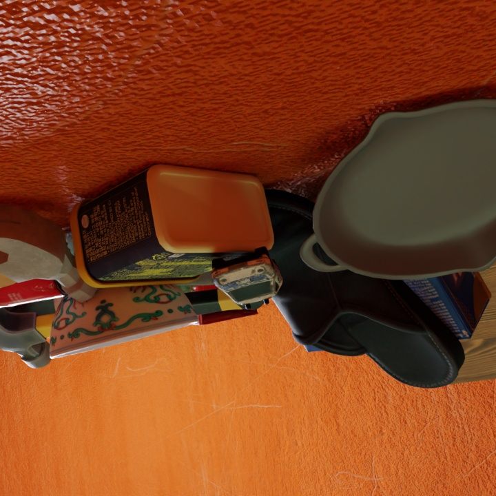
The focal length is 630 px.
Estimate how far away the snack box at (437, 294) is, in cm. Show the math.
Edge pixels: (268, 190), (474, 331)
Physical size ~ 25.8 cm
Apparent size = sqrt((474 - 268)**2 + (331 - 190)**2) = 250 px
Depth = focal length * physical size / apparent size = 630 * 25.8 / 250 = 65.0 cm
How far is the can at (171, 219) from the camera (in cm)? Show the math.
Edge pixels: (71, 230), (270, 217)
Physical size ~ 16.6 cm
Apparent size = sqrt((270 - 71)**2 + (230 - 217)**2) = 199 px
Depth = focal length * physical size / apparent size = 630 * 16.6 / 199 = 52.6 cm
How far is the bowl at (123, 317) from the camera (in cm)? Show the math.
Edge pixels: (48, 337), (191, 304)
Physical size ~ 14.1 cm
Apparent size = sqrt((191 - 48)**2 + (337 - 304)**2) = 147 px
Depth = focal length * physical size / apparent size = 630 * 14.1 / 147 = 60.4 cm
